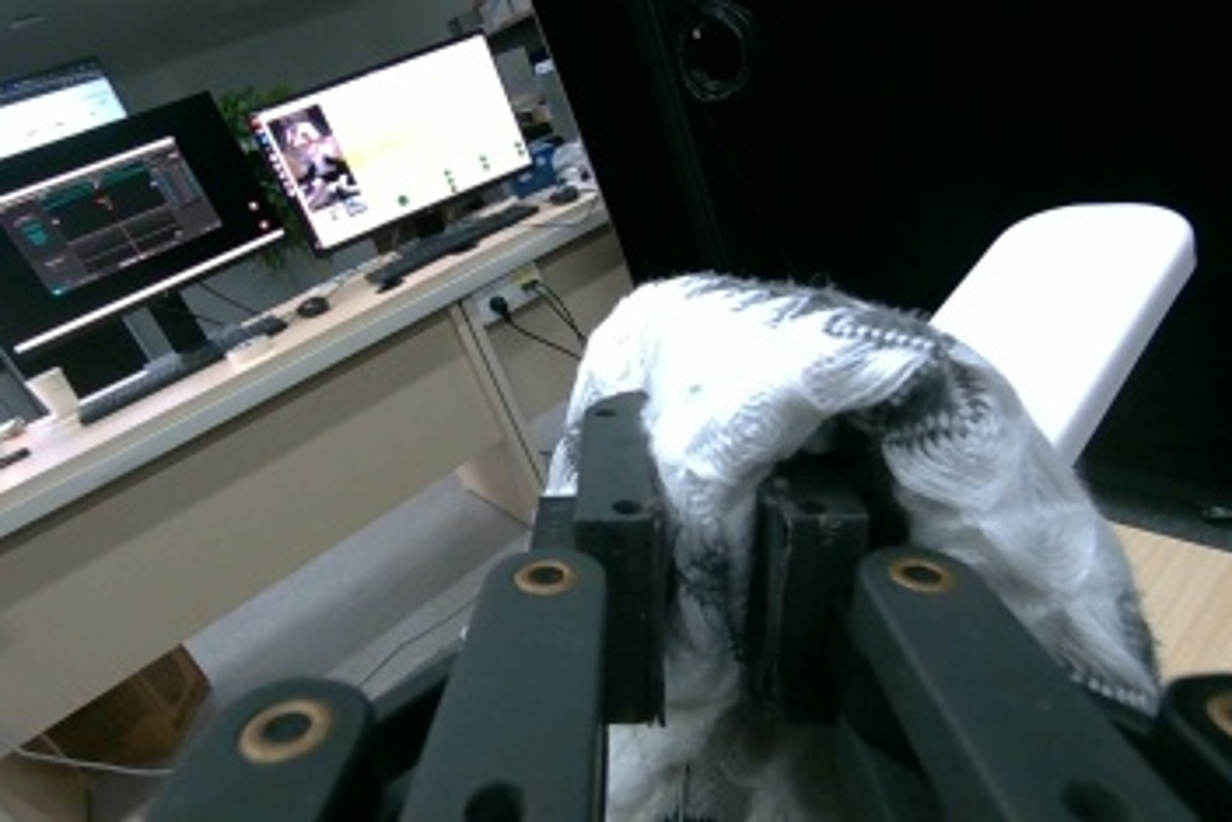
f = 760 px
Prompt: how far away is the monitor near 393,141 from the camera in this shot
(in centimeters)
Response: About 185.6 cm.

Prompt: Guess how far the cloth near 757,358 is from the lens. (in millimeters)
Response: 87 mm or so.

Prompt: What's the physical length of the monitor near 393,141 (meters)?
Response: About 0.602 m, I think.

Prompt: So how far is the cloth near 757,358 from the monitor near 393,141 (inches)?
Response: I get 77.5 in.

